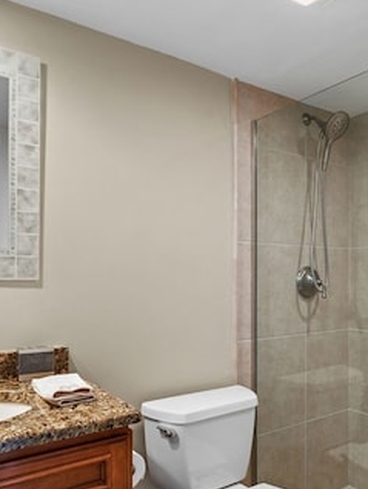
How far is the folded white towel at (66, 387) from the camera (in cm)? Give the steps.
Edges: (35, 393), (91, 385)
Real span: about 16.7 cm
Apparent span = sqrt((91 - 35)^2 + (393 - 385)^2) = 57 px
Focal length: about 430 px
Distance = focal length * real span / apparent span = 430 * 16.7 / 57 = 126.0 cm
